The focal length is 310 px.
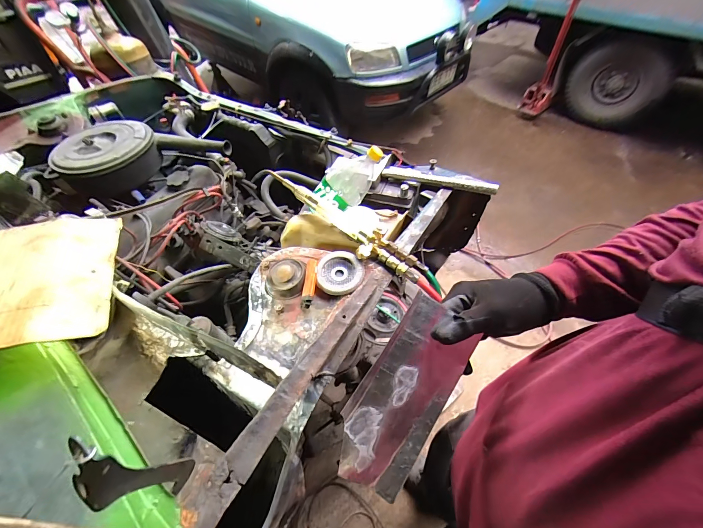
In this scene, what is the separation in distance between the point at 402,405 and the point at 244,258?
50.5 centimetres

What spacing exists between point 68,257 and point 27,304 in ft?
0.231

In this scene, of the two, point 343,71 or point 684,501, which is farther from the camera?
point 343,71

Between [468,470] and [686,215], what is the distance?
0.394m

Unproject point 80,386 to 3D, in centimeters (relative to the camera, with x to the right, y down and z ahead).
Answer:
(-32.8, 14.9, 37.2)

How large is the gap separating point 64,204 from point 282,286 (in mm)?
815

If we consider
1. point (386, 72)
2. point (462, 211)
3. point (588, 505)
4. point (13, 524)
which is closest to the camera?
point (13, 524)

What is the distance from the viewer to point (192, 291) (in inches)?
30.53

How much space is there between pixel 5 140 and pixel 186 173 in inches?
21.42

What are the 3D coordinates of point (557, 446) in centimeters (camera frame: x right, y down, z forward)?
(17.3, 15.4, 25.8)

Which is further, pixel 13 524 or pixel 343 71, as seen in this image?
pixel 343 71

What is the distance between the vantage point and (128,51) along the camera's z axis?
5.044 feet

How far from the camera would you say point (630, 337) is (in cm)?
23.5

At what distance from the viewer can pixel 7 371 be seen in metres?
0.357

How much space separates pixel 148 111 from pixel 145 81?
0.377 ft

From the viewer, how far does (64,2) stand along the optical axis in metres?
1.341

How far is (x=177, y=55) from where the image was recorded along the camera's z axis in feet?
5.972

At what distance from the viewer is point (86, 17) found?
4.562 ft

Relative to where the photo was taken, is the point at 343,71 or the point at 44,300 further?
the point at 343,71

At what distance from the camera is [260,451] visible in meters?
0.351

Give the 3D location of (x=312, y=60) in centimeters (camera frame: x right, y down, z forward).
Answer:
(-25.9, -135.6, 204.8)

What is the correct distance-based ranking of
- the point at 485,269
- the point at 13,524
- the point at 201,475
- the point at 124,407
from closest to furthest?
the point at 13,524 → the point at 201,475 → the point at 124,407 → the point at 485,269

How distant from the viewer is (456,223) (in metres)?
0.858
